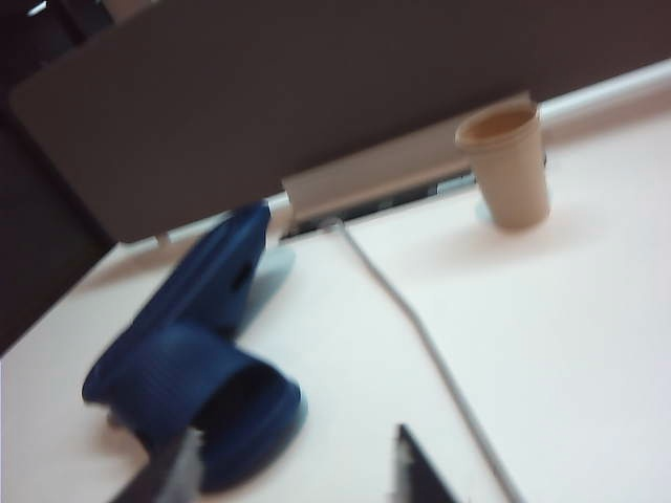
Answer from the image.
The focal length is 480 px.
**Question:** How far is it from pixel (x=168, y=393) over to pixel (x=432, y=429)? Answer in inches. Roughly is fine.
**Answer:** Around 8 in.

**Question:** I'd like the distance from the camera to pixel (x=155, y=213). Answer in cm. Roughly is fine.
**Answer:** Maybe 87 cm.

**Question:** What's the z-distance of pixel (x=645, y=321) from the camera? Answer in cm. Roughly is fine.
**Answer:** Its depth is about 31 cm.

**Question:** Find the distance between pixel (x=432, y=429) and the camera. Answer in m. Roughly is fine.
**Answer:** About 0.32 m.

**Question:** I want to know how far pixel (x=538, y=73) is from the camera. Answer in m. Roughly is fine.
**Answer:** That's 0.61 m.

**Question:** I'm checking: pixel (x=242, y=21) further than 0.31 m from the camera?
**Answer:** Yes.

